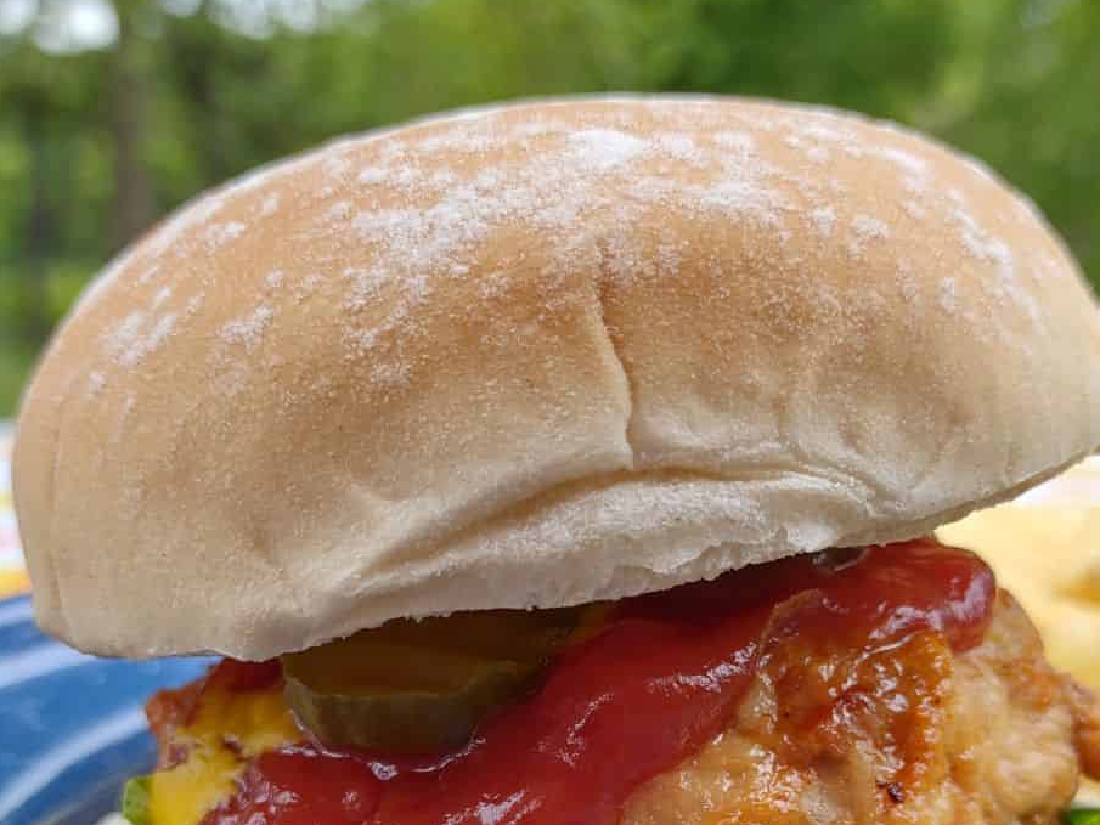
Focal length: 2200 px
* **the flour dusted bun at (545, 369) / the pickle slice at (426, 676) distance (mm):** 36
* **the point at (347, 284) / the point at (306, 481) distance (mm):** 18
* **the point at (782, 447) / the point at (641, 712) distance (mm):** 29
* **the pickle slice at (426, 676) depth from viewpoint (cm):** 21.0
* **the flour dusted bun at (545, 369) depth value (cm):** 18.7
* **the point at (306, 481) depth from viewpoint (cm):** 19.1
